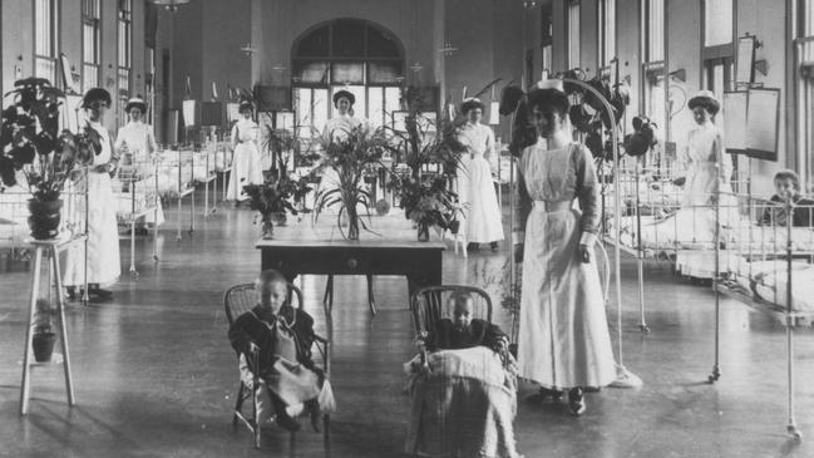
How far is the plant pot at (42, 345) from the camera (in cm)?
567.2
